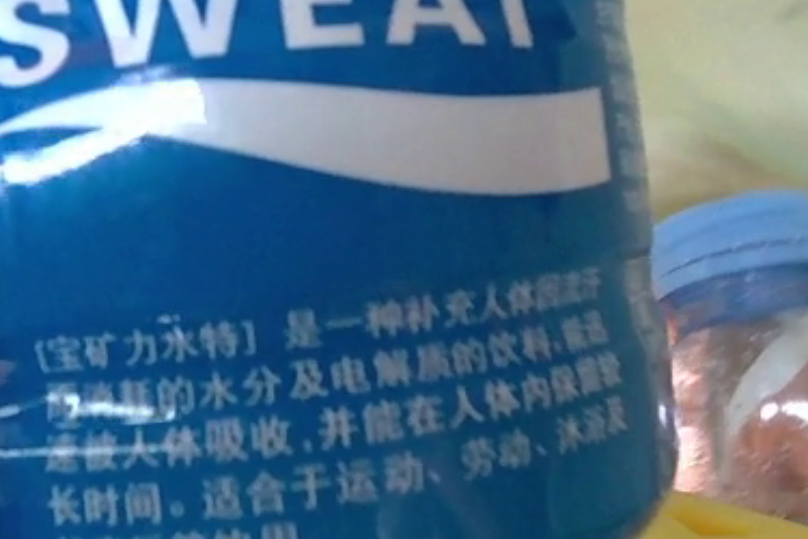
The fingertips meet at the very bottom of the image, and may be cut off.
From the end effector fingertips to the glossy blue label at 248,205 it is 5.2cm.
